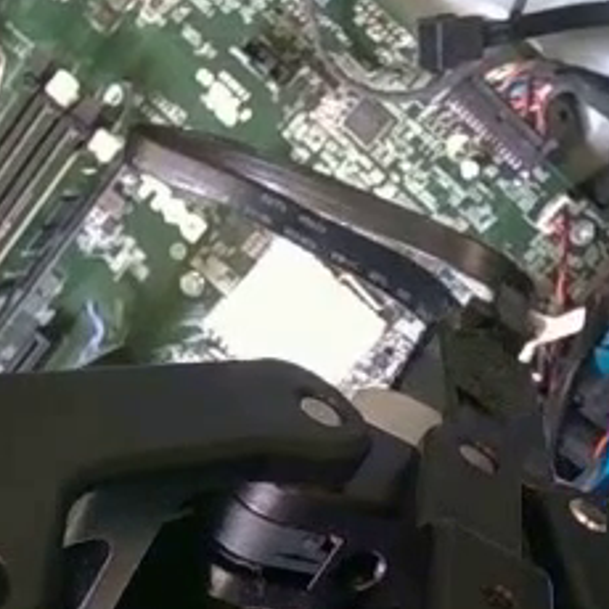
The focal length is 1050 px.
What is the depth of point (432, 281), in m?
0.203
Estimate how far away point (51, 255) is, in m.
0.344
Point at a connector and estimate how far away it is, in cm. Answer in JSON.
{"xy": [451, 38], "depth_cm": 28.7}
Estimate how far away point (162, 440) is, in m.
0.093
